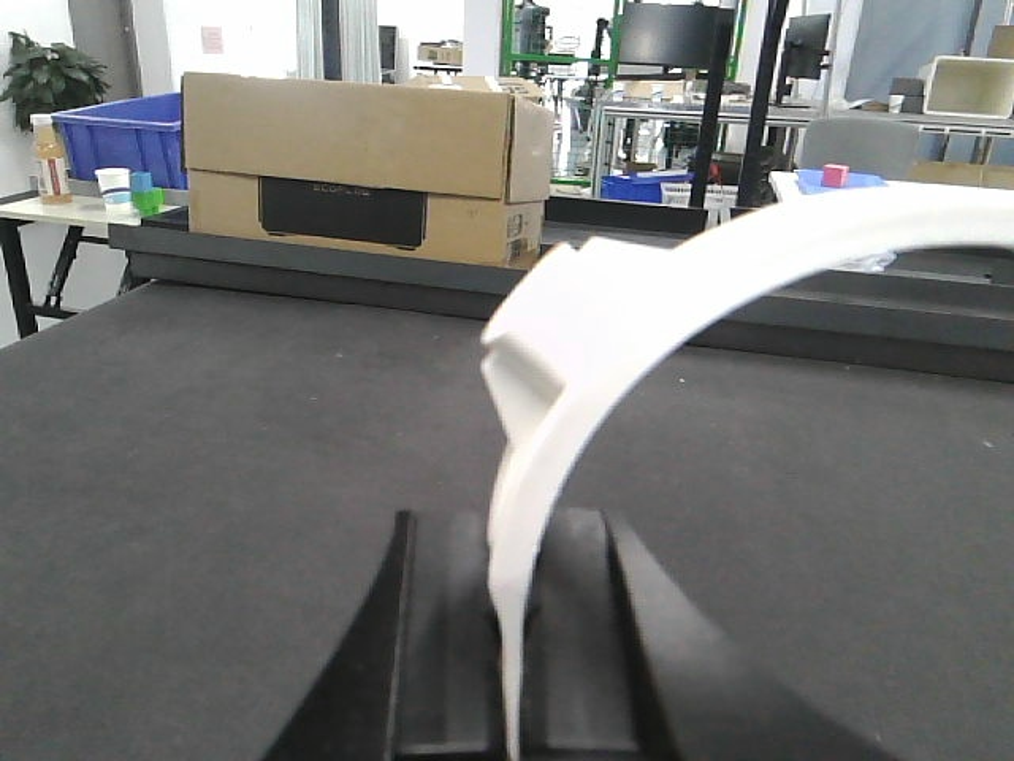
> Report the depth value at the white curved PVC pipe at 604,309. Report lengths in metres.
0.094 metres
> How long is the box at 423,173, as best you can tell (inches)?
19.7 inches
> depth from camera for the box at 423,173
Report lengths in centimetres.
100.2 centimetres
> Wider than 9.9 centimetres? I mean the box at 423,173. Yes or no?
Yes
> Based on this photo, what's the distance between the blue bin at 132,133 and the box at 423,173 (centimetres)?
97.3 centimetres
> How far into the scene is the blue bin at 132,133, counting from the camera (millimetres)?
1659 millimetres
